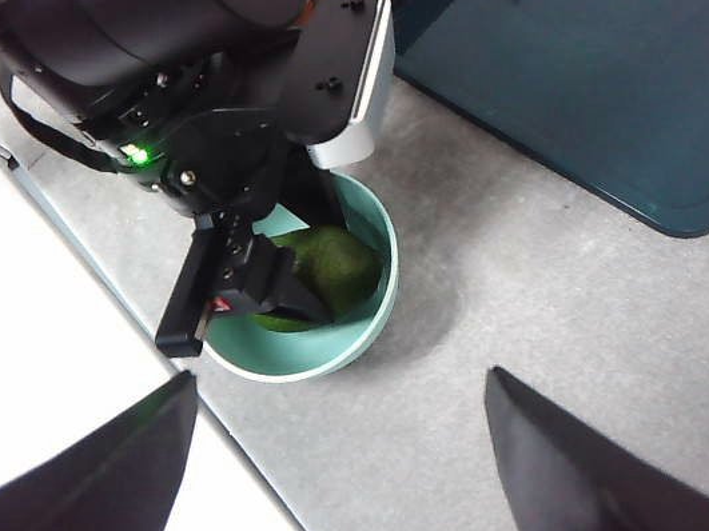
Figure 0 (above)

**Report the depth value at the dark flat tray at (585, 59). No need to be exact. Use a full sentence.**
The dark flat tray at (585, 59) sits 14 in from the camera.

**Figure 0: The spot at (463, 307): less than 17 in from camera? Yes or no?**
yes

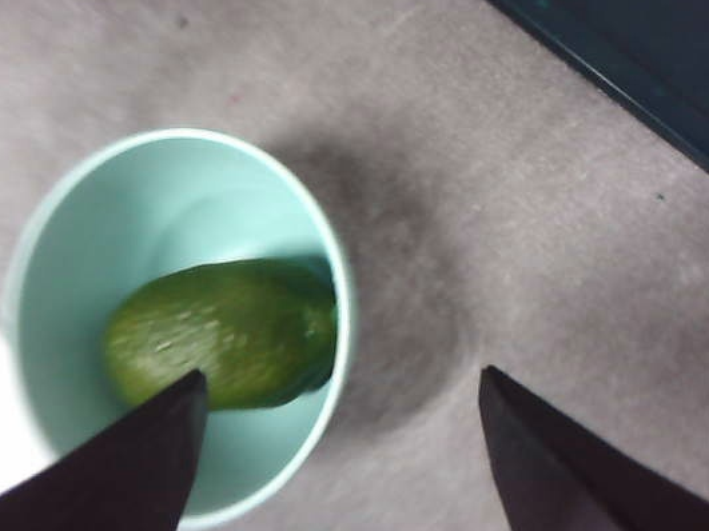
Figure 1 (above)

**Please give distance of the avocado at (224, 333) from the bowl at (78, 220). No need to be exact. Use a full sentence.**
The distance separating the avocado at (224, 333) and the bowl at (78, 220) is roughly 3 in.

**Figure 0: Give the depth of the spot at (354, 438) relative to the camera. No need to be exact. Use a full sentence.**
The z-distance from the camera to the spot at (354, 438) is 13 in.

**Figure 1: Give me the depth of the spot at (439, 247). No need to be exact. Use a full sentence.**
The spot at (439, 247) sits 8 in from the camera.

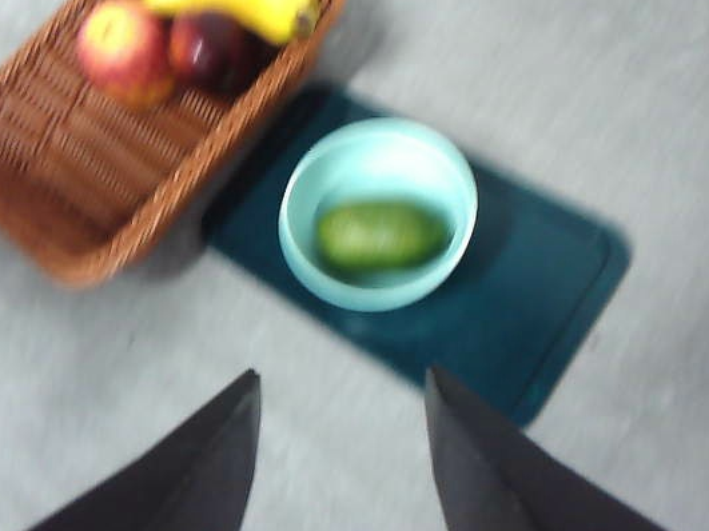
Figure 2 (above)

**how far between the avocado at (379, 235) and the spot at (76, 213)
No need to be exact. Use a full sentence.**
The direct distance between the avocado at (379, 235) and the spot at (76, 213) works out to 10 in.

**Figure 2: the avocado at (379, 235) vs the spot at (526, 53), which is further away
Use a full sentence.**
Comparing the spot at (526, 53) and the avocado at (379, 235), the more distant object is the spot at (526, 53).

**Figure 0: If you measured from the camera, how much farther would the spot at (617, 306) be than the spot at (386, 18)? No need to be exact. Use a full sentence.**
The extra depth of the spot at (617, 306) over the spot at (386, 18) is 4 in.

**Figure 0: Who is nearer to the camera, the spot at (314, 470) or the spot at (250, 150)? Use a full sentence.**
Of the spot at (314, 470) and the spot at (250, 150), nearest the camera position is the spot at (250, 150).

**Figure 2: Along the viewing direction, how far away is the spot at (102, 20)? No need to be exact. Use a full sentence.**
Relative to the camera, the spot at (102, 20) sits at a depth of 17 in.

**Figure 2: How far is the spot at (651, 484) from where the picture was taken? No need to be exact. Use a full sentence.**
The z-distance from the camera to the spot at (651, 484) is 14 in.

